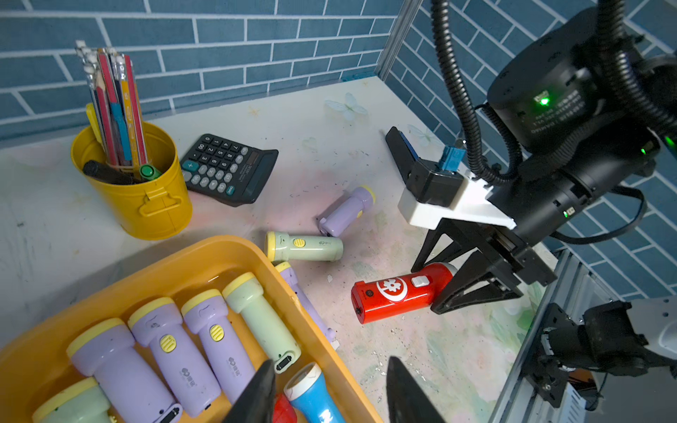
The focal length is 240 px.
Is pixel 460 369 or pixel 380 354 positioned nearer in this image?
pixel 380 354

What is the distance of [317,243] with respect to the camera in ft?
1.200

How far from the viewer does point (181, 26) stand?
0.375m

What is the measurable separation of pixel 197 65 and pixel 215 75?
0.125 feet

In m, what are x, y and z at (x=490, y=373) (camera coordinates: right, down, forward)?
(0.269, 0.231, 0.398)

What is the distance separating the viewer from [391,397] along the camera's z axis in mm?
82

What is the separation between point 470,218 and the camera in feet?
0.650

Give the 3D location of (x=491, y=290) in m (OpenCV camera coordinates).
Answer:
(0.151, 0.057, 0.224)

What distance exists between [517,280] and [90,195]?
522 millimetres

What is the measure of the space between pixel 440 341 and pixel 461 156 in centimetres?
32.3

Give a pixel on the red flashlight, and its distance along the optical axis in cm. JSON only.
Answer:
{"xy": [392, 293], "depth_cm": 23.2}

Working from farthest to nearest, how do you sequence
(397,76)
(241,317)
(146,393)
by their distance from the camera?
(397,76) > (241,317) > (146,393)

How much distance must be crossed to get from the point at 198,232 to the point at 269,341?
18.6 cm

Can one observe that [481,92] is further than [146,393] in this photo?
Yes

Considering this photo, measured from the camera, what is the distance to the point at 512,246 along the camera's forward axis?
0.204m

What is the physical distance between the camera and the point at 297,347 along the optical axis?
295 mm

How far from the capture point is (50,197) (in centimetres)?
31.5

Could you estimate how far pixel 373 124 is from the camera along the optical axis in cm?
62.6
